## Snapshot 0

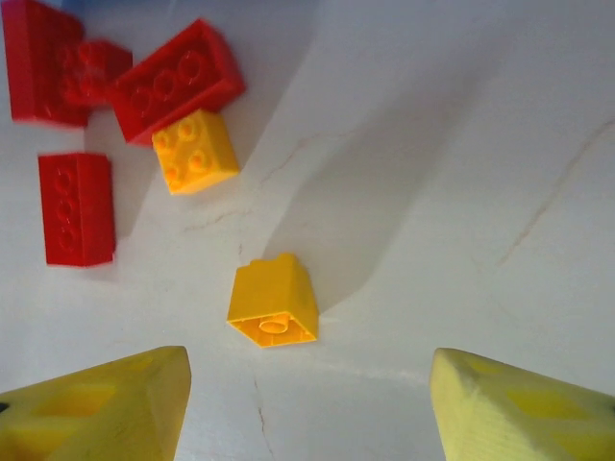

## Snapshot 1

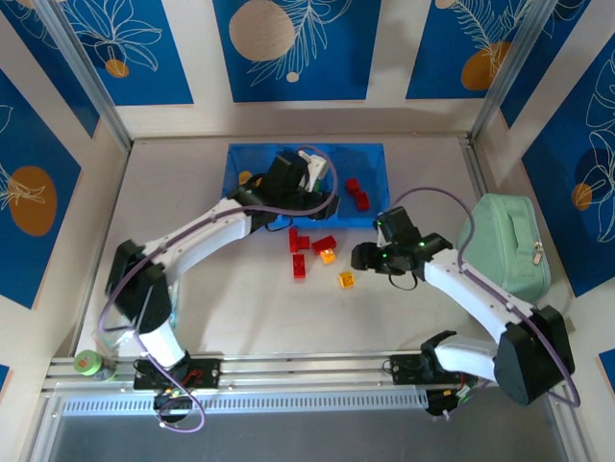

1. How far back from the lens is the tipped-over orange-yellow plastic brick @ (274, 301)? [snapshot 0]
approximately 16.3 centimetres
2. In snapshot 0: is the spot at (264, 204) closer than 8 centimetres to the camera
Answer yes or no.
no
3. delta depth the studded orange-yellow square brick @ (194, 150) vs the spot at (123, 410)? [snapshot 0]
approximately 11.5 centimetres
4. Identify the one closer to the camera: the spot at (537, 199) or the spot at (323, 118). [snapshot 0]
the spot at (537, 199)
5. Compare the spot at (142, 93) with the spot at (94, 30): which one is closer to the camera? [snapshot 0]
the spot at (142, 93)
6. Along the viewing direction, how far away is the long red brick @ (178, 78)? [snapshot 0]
approximately 17.6 centimetres
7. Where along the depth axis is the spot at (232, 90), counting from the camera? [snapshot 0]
approximately 17.6 centimetres
